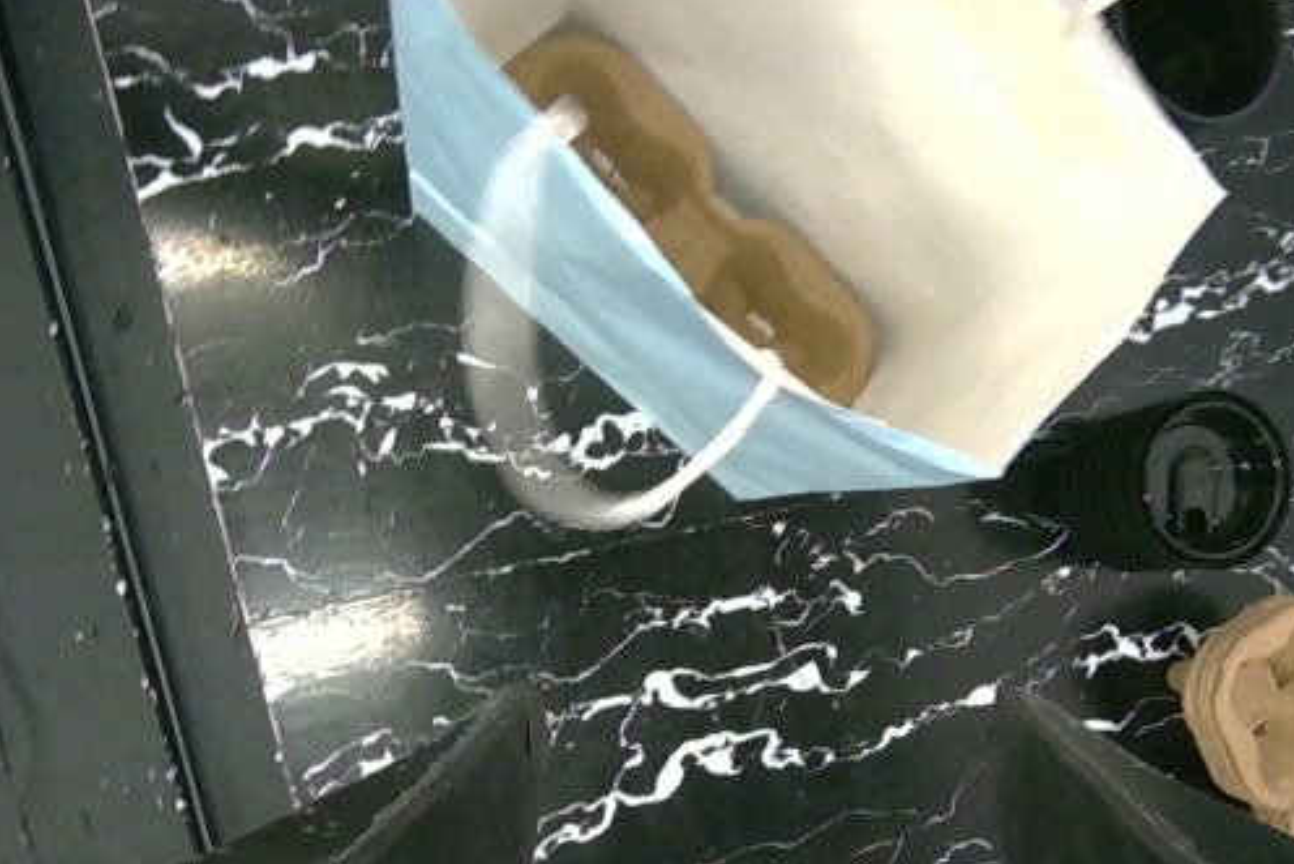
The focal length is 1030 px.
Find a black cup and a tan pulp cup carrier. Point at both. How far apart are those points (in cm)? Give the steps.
Black cup: pixel (1170, 486), depth ≈ 52.5 cm
Tan pulp cup carrier: pixel (757, 277), depth ≈ 50.4 cm
Gap in the image plane ≈ 23.5 cm
Depth gap = 52.5 − 50.4 = 2.1 cm
Straight-line distance = √(gap in the image plane² + depth gap²) = √(23.5² + 2.1²) = 23.6 cm
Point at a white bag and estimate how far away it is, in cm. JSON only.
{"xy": [909, 95], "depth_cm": 36.3}
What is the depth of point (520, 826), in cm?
13.2
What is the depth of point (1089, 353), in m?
0.286
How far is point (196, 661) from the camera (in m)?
0.462
